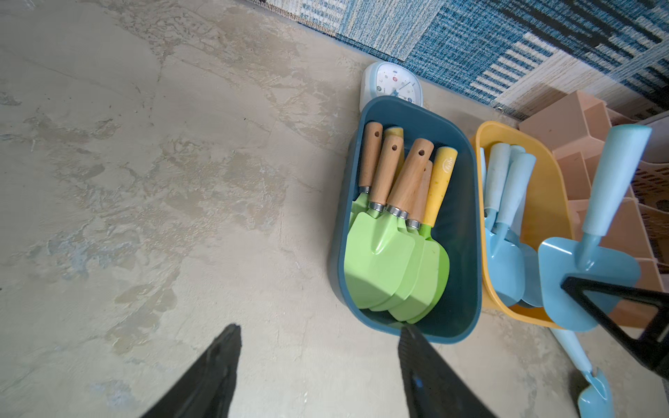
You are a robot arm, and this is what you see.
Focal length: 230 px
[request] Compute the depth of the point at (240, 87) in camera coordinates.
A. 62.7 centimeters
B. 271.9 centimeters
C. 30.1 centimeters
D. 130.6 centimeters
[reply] C. 30.1 centimeters
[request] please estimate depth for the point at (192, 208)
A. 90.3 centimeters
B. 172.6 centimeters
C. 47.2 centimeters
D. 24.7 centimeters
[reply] D. 24.7 centimeters
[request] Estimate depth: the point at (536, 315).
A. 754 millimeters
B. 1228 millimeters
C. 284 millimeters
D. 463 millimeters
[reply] C. 284 millimeters
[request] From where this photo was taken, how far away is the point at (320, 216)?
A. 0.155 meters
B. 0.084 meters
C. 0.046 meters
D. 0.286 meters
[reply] D. 0.286 meters
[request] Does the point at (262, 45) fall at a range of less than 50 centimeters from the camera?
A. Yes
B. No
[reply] A. Yes
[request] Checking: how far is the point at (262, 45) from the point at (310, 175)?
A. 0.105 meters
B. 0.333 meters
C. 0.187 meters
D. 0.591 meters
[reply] C. 0.187 meters
